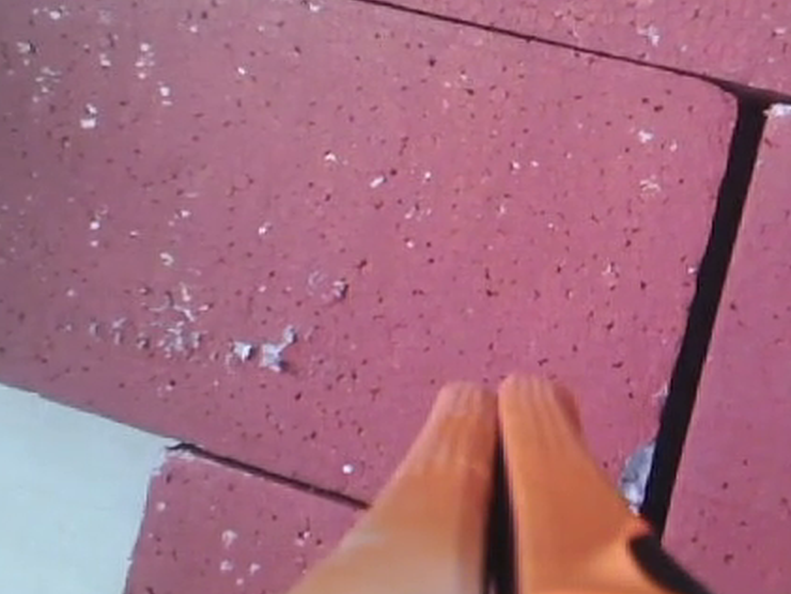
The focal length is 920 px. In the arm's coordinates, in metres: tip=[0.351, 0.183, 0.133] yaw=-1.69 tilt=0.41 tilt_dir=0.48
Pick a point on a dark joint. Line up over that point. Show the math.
Dark joint: at (705, 290)
Going straight down, the gripper lands at: (596, 330)
Error right in the image ≈ 0.025 m
Error up in the image ≈ 0.011 m
Image right, in the arm's axes = (cos(yaw), sin(yaw)) = (cos(-1.69), sin(-1.69)) = (-0.119, -0.993)
Image up, in the arm's axes = (-sin(yaw), cos(yaw)) = (0.993, -0.119)
Move = error right × image right + error up × image up = 0.025 × (-0.119, -0.993) + 0.011 × (0.993, -0.119) = (0.008, -0.026) m
New position = tip + move = (0.351, 0.183) + (0.008, -0.026) = (0.359, 0.157) m
Distance to move = √(0.008² + (-0.026)²) = 0.027 m
Already lined up (within 0.02 m)? 0.027 ≥ 0.02, so no
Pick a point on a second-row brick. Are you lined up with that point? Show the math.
Second-row brick: at (341, 187)
Going straight down, the gripper lands at: (596, 330)
Error right in the image ≈ -0.064 m
Error up in the image ≈ 0.034 m
Image right, in the arm's axes = (cos(yaw), sin(yaw)) = (cos(-1.69), sin(-1.69)) = (-0.119, -0.993)
Image up, in the arm's axes = (-sin(yaw), cos(yaw)) = (0.993, -0.119)
Move = error right × image right + error up × image up = -0.064 × (-0.119, -0.993) + 0.034 × (0.993, -0.119) = (0.041, 0.060) m
New position = tip + move = (0.351, 0.183) + (0.041, 0.060) = (0.392, 0.243) m
Distance to move = √(0.041² + 0.060²) = 0.073 m
Lined up (within 0.02 m)? 0.073 ≥ 0.02, so no
